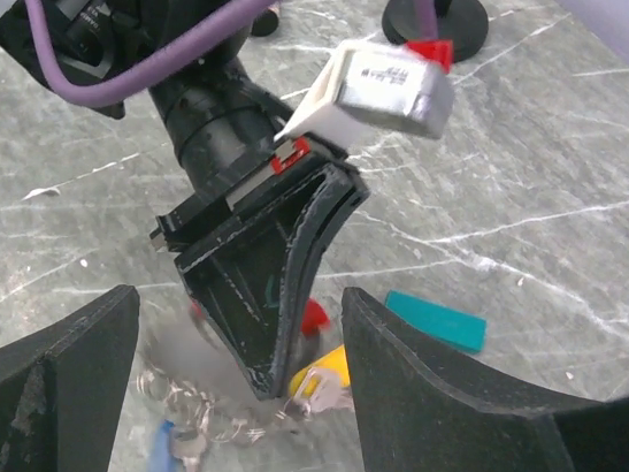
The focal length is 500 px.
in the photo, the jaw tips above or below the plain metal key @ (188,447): Above
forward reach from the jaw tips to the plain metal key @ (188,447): 3.1 cm
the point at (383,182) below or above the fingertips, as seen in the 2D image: Above
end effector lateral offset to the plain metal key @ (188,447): Left by 4.2 cm
